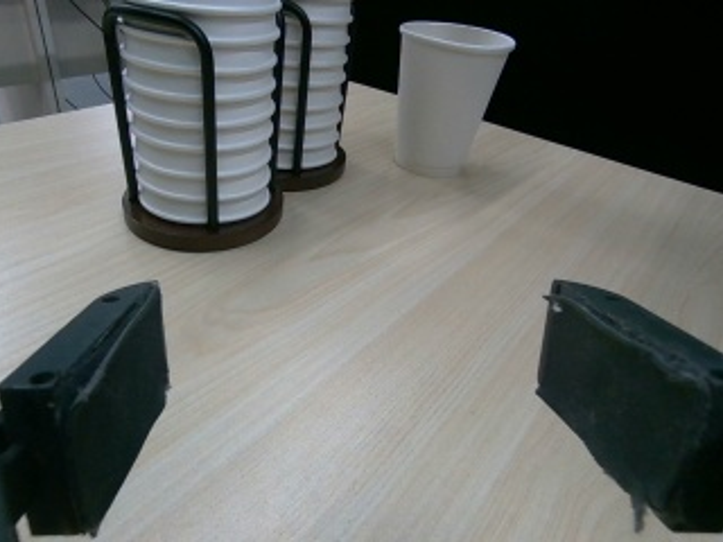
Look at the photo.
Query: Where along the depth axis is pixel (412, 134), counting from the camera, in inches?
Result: It's roughly 16.1 inches from the lens.
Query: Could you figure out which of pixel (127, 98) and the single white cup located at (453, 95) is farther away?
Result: The single white cup located at (453, 95) is deeper.
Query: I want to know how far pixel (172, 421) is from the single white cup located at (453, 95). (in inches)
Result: Around 12.0 inches, point to point.
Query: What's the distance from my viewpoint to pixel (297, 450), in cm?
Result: Roughly 19.2 centimeters.
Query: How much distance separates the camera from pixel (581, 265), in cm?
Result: The camera is 33.8 centimeters from pixel (581, 265).
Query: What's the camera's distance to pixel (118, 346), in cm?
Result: Approximately 7.2 centimeters.
